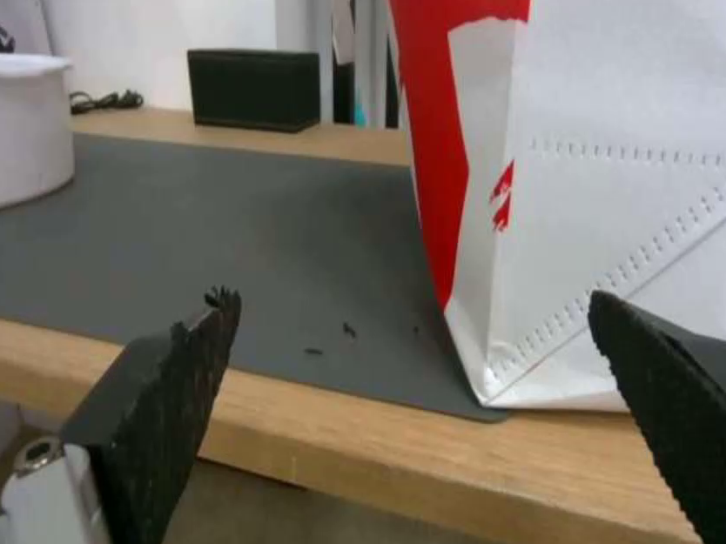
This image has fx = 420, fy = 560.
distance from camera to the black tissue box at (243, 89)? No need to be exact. 73 centimetres from the camera.
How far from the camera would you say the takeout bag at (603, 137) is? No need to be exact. It's roughly 18 centimetres from the lens.
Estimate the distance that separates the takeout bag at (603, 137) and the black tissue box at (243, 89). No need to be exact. ~68 centimetres
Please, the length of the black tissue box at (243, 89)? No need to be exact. That's around 23 centimetres.
